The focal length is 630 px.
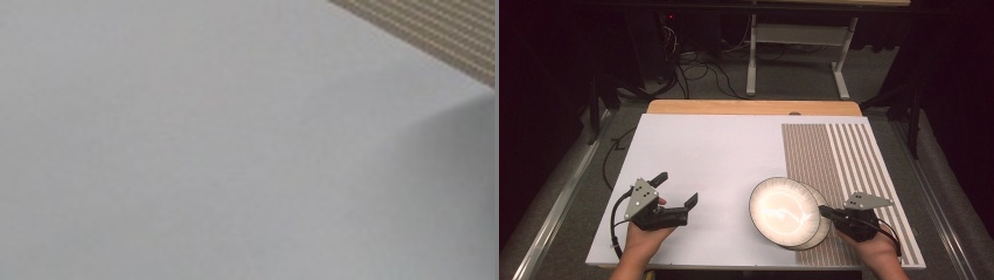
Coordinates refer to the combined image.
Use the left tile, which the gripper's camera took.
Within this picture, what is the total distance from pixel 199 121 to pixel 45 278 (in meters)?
0.118

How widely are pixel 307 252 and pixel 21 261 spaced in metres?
0.110

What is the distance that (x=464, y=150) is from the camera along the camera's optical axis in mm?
323

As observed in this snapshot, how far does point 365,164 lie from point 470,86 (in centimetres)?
10.4

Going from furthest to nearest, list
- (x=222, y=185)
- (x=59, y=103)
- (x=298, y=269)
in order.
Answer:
(x=59, y=103) > (x=222, y=185) > (x=298, y=269)

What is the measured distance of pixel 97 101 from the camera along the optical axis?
32.5 centimetres

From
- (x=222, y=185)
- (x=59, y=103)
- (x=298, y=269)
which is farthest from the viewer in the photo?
(x=59, y=103)

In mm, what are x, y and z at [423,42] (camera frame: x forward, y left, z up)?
(403, -108, 61)

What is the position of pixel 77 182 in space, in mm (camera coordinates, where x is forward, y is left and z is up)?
(273, 75, -18)

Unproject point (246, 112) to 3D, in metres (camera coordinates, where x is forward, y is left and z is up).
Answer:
(0.330, 0.002, 0.015)

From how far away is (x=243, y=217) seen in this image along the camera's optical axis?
10.62 inches

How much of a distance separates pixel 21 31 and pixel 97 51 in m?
0.056

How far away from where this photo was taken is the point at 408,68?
38.0 centimetres

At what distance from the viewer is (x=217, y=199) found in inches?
10.88

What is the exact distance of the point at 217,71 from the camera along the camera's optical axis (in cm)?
35.8

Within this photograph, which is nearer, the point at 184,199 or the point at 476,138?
the point at 184,199

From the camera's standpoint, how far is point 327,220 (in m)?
0.274

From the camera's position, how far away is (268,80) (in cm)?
35.6

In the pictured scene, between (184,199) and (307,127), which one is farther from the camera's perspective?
(307,127)

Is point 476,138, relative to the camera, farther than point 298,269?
Yes

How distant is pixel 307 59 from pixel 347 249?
147 mm

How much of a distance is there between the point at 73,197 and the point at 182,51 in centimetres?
13.5

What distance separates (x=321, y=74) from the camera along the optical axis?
366 millimetres
